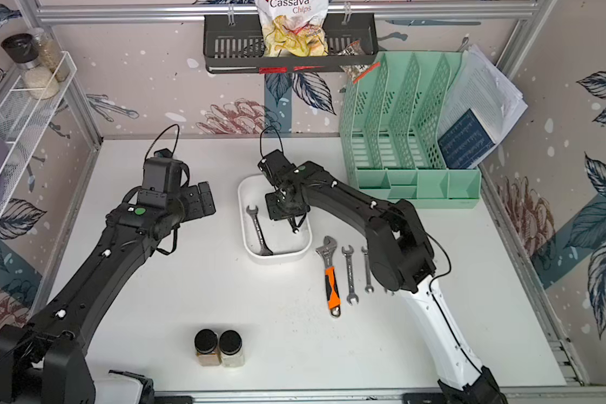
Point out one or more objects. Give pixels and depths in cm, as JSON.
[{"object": "orange handled adjustable wrench", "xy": [330, 278], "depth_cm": 92.3}, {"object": "aluminium rail crossbar", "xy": [468, 11], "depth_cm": 95.1}, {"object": "brown spice jar black lid", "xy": [206, 341], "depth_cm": 75.0}, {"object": "dark blue notebook", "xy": [466, 140], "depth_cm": 104.2}, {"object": "black wire hanging basket", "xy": [233, 43], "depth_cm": 96.4}, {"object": "green plastic file organizer", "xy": [394, 155], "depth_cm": 118.2}]
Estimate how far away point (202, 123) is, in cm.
125.5
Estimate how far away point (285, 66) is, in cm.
92.9
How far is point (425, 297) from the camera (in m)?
0.638
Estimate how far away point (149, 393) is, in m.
0.668
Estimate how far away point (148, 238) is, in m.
0.574
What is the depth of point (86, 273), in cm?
49.5
